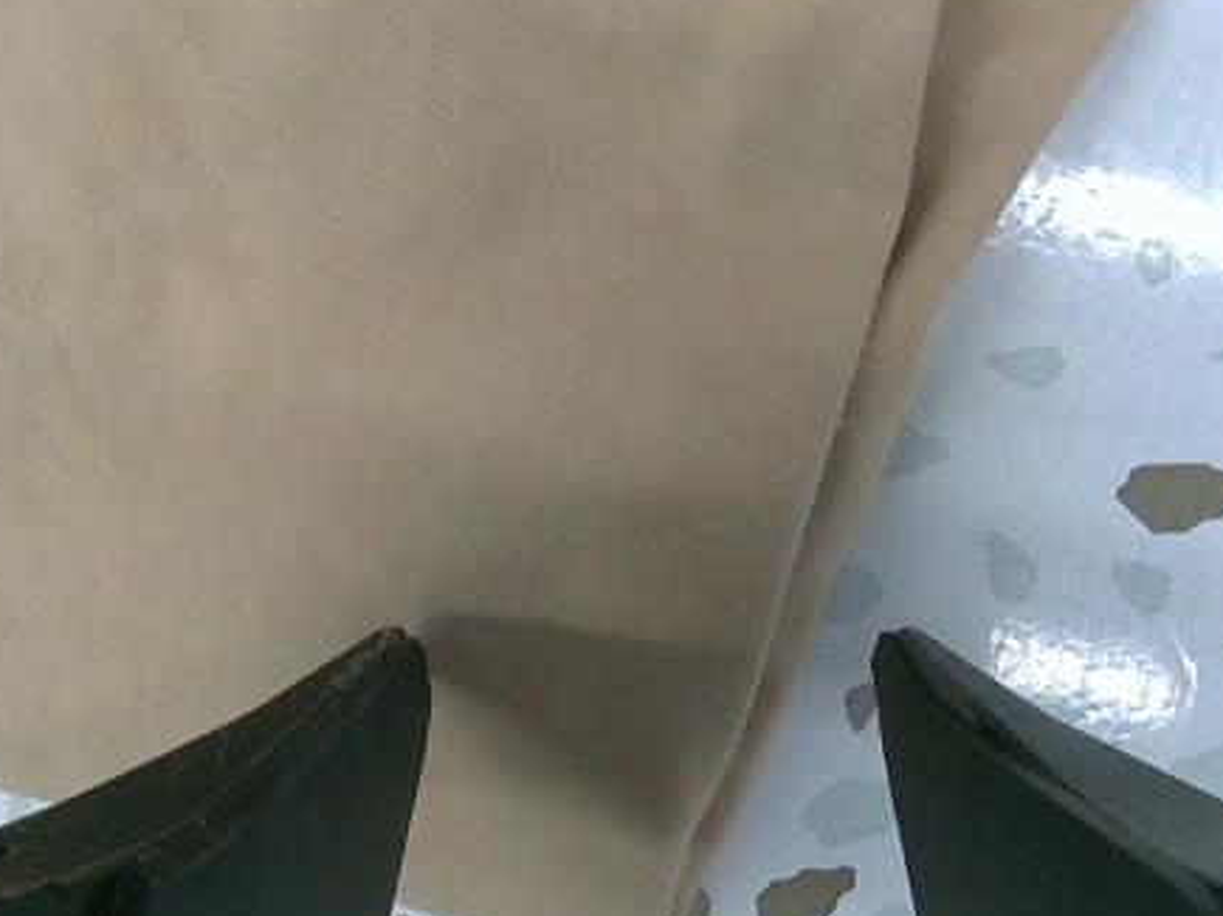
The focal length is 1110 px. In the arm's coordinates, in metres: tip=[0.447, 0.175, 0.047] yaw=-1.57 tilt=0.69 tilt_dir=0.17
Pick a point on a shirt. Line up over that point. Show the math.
Shirt: pixel (300, 252)
Where the gripper would land: (647, 653)
Offset right in the image ≈ -0.046 m
Offset up in the image ≈ 0.053 m
Image right, in the arm's axes = (cos(yaw), sin(yaw)) = (cos(-1.57), sin(-1.57)) = (0.001, -1.000)
Image up, in the arm's axes = (-sin(yaw), cos(yaw)) = (1.000, 0.001)
Move = offset right × image right + offset up × image up = -0.046 × (0.001, -1.000) + 0.053 × (1.000, 0.001) = (0.053, 0.046) m
New position = tip + move = (0.447, 0.175) + (0.053, 0.046) = (0.500, 0.221) m
Length of the move = √(0.053² + 0.046²) = 0.070 m
Lined up already (within 0.02 m)? 0.070 ≥ 0.02, so no
